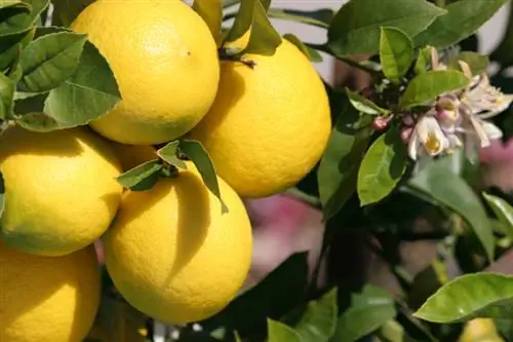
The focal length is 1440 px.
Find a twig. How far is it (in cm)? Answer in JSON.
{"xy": [304, 197], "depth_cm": 82.1}
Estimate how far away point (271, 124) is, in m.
0.66
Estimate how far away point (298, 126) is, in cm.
67.1
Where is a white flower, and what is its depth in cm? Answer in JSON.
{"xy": [427, 138], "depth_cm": 69.5}
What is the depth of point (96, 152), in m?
0.63
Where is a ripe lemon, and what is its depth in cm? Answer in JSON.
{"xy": [180, 249], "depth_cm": 63.6}
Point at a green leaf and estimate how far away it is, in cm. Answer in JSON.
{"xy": [343, 160], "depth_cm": 72.0}
